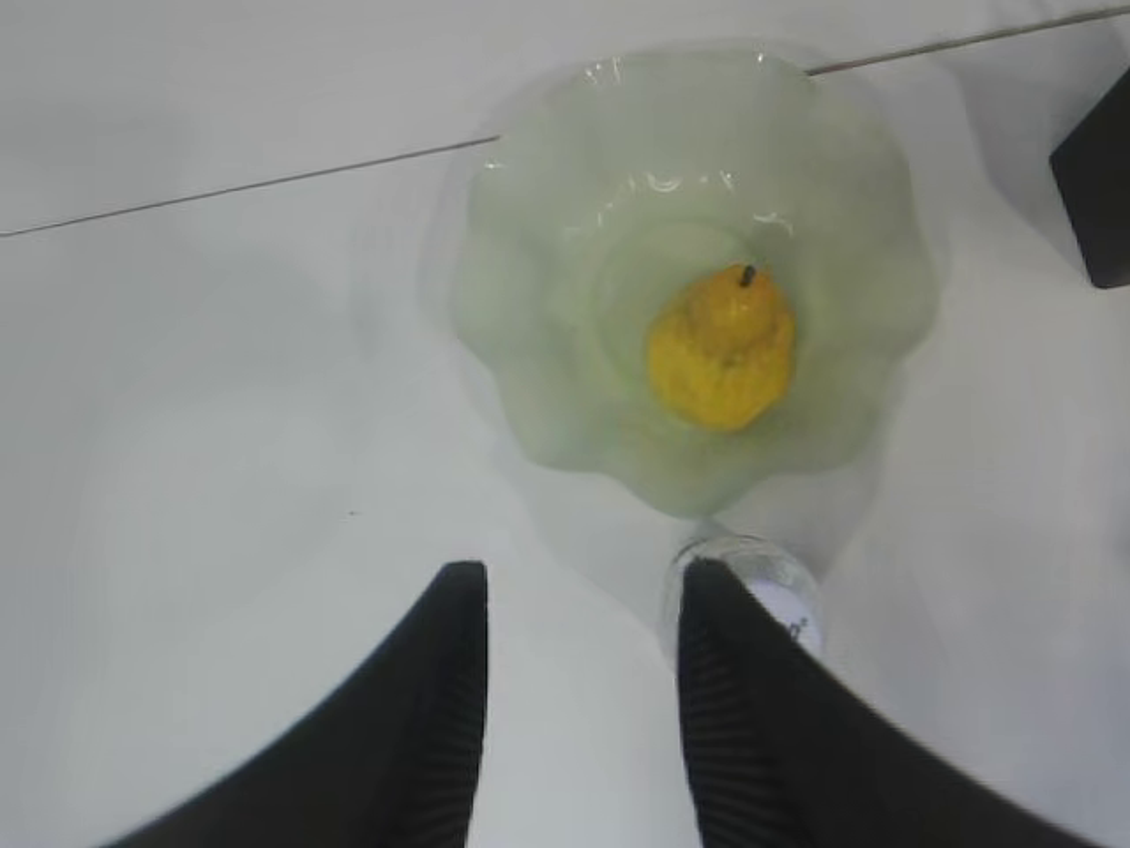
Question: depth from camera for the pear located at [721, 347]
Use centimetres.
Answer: 36.8 centimetres.

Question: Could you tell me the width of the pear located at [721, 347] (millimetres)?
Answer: 71 millimetres.

